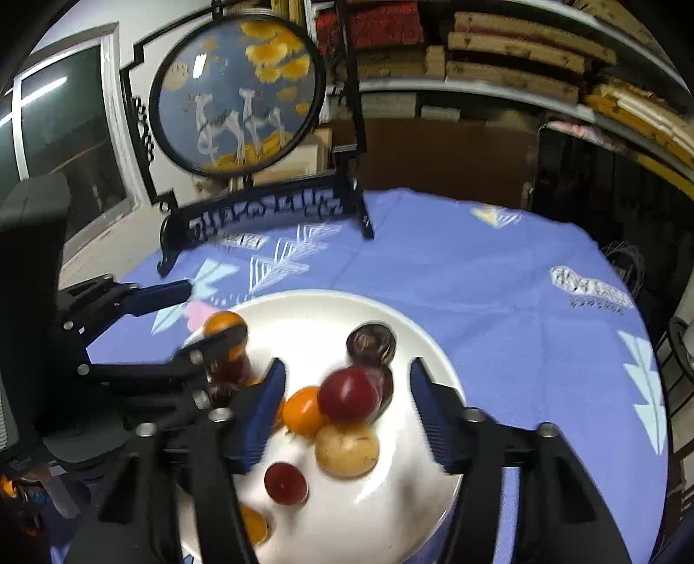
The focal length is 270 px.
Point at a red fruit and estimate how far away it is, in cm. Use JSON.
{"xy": [350, 394], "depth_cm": 14.0}
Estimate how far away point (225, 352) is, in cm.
13.8
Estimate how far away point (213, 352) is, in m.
0.128
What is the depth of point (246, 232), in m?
0.471
